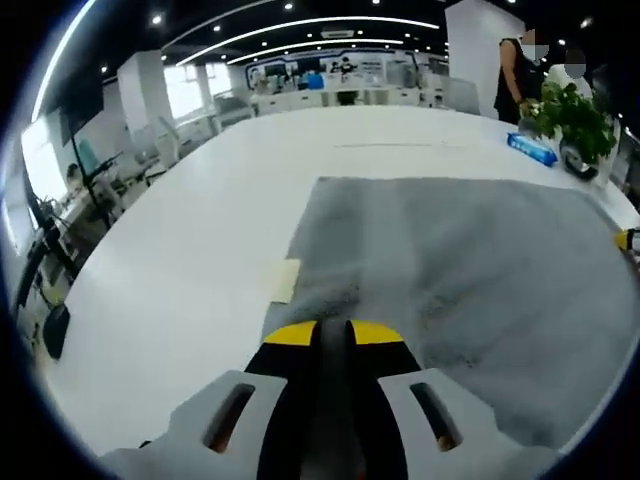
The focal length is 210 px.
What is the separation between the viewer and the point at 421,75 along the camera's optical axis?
2450 millimetres

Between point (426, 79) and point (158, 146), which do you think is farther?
point (426, 79)

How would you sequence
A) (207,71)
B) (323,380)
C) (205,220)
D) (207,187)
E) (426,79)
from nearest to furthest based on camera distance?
(323,380) < (205,220) < (207,187) < (426,79) < (207,71)

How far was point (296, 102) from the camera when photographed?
2146mm

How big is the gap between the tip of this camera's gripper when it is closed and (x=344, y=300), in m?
0.016

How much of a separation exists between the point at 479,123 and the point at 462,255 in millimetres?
820

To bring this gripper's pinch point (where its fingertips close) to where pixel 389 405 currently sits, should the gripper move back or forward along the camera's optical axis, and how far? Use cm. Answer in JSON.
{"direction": "back", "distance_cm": 7.8}

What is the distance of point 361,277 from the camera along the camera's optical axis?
14.3 centimetres

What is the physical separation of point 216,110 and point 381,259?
266.7 cm

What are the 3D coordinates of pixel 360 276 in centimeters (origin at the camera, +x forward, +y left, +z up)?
(14.3, -2.2, -3.1)

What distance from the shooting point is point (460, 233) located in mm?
161

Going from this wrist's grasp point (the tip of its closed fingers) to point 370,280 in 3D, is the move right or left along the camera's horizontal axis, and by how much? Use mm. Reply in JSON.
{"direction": "right", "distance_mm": 32}

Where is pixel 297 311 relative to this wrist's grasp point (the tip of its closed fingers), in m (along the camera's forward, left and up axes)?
(0.002, 0.017, 0.000)

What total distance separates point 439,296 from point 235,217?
0.214 m

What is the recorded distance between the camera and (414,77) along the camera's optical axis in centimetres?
242.0

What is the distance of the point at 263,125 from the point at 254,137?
17.0cm

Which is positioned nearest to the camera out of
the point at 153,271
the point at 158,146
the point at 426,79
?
the point at 153,271

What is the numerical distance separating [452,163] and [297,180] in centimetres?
24.9

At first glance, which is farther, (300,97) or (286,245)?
(300,97)

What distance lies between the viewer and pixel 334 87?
2.496 meters

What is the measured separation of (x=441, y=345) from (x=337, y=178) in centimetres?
22.4

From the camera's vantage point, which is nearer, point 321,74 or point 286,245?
point 286,245

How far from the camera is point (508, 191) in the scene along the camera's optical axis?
0.685 feet

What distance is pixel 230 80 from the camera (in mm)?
4514

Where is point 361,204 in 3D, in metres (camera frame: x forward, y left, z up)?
(0.210, -0.034, 0.027)

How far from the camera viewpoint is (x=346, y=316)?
0.394 ft

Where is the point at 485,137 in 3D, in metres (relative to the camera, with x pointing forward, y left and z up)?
(0.445, -0.460, 0.275)
